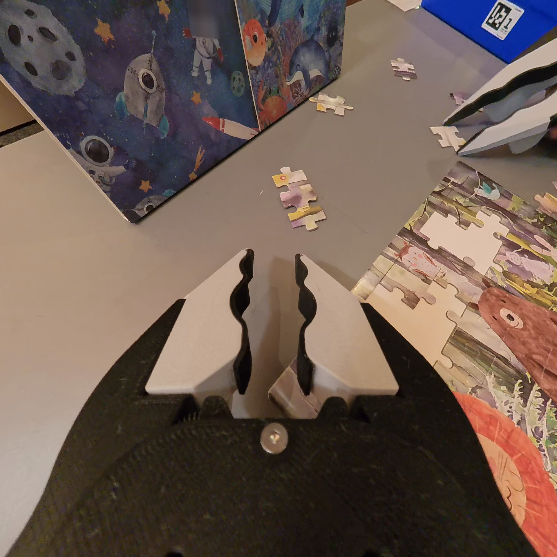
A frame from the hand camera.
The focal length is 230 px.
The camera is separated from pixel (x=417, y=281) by 0.187 metres.
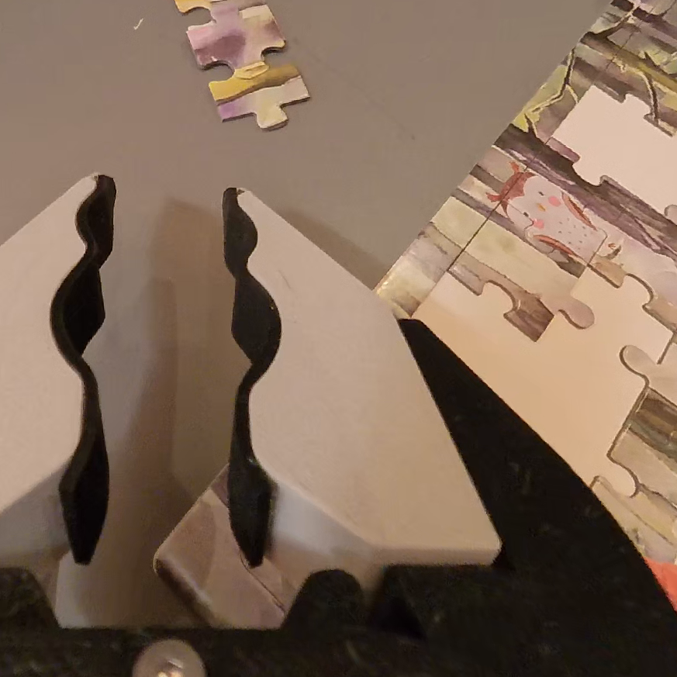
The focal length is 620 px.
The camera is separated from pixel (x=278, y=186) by 0.187 metres.
